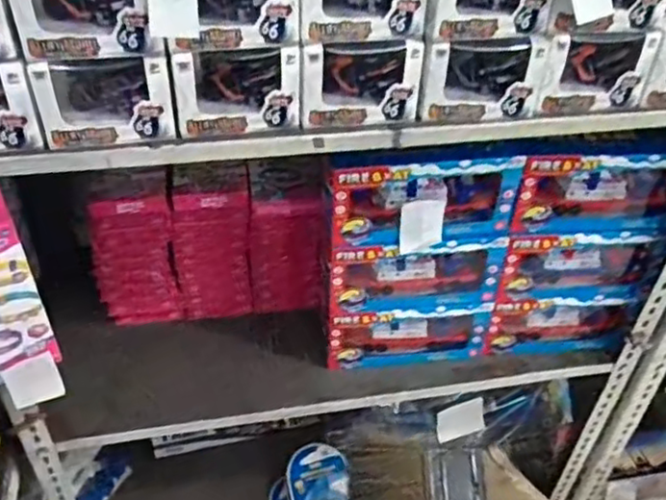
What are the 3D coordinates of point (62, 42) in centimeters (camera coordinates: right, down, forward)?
(-23.7, -18.1, 58.9)

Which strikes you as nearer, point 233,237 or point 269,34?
point 269,34

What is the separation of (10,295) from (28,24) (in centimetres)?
28.7

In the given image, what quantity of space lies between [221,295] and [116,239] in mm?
194

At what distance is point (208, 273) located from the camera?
109.1 centimetres

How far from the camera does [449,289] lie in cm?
96.0

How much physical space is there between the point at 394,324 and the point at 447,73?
43.1cm

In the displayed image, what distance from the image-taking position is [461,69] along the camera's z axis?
0.70 m

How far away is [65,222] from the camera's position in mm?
1188

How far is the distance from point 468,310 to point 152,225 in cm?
48.6

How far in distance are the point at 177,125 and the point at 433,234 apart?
37.4cm

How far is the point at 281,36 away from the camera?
24.54 inches

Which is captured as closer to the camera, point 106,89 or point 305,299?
point 106,89

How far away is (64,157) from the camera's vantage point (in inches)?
25.74

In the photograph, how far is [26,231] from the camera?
1176mm

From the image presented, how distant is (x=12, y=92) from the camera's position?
603 mm

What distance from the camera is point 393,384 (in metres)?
1.04

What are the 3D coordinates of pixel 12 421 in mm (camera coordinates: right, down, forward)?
(-419, 224, 881)

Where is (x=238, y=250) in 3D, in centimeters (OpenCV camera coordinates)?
(-15.0, 0.1, 107.0)

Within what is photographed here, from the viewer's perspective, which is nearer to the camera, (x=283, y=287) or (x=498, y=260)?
(x=498, y=260)

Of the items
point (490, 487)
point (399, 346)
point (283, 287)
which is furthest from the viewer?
point (283, 287)

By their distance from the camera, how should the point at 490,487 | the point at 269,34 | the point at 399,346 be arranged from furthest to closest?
1. the point at 399,346
2. the point at 269,34
3. the point at 490,487

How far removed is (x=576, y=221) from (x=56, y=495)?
842 mm
